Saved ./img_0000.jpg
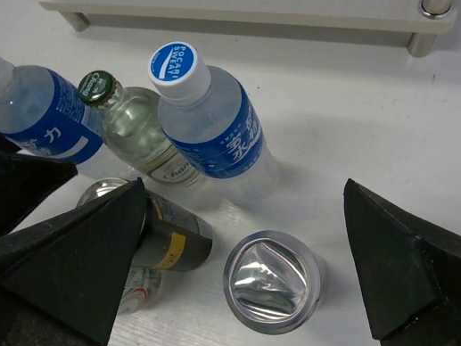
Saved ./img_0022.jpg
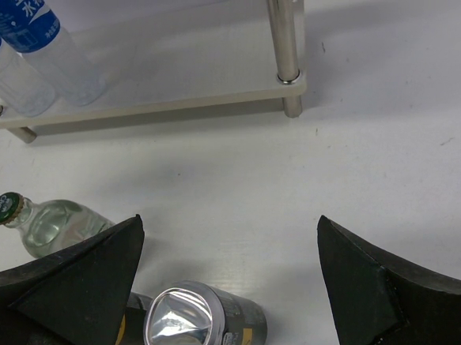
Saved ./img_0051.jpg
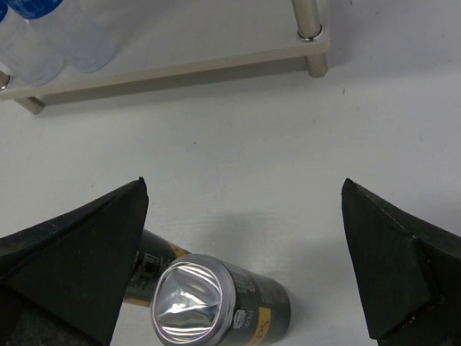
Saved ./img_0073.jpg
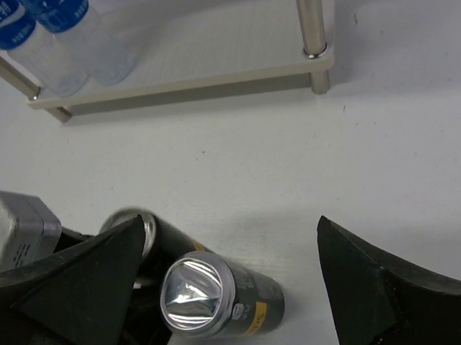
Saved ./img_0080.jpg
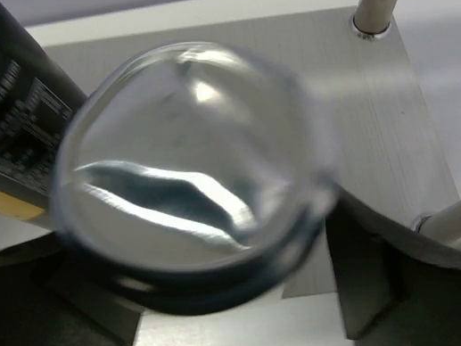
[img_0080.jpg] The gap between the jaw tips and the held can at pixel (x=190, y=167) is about 0.047 meters.
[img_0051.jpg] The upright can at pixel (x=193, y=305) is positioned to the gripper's left.
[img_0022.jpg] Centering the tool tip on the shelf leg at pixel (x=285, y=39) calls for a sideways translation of 0.050 meters right.
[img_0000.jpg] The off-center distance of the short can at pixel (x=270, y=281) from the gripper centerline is 0.014 meters right.
